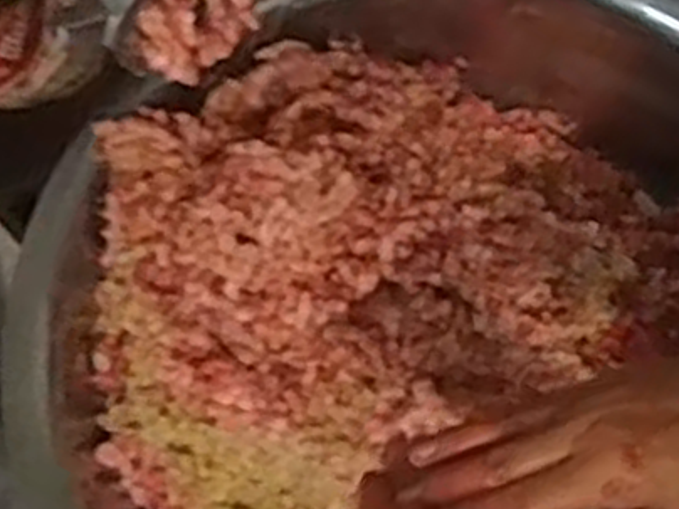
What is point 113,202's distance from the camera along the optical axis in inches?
33.40

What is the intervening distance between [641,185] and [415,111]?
225mm

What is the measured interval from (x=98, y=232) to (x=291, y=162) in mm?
172

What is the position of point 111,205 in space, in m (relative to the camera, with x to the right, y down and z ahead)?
(-0.159, -0.033, 0.849)

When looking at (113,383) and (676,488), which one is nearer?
(676,488)

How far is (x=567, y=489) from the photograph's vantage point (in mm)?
493

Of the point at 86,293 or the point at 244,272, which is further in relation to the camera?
the point at 86,293

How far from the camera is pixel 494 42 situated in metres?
0.976

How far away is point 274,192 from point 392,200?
4.30 inches

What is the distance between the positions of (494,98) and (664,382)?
0.526 metres

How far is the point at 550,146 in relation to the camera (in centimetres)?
94.1

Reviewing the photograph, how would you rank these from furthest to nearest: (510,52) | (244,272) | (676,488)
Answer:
1. (510,52)
2. (244,272)
3. (676,488)

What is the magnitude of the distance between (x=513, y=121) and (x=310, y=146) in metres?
0.249

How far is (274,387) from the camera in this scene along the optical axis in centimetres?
80.9

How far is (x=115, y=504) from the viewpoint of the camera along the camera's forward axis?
0.862m

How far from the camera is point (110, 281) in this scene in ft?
2.883

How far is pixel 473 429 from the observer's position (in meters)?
0.535

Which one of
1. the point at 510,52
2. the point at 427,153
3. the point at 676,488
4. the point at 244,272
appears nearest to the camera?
the point at 676,488

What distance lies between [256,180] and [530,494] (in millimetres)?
337

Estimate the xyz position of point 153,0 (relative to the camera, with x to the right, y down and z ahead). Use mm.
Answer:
(-86, -118, 574)

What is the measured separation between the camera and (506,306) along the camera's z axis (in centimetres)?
81.3

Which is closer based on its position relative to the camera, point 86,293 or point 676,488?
point 676,488

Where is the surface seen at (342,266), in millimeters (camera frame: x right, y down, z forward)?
(2, 8, 820)
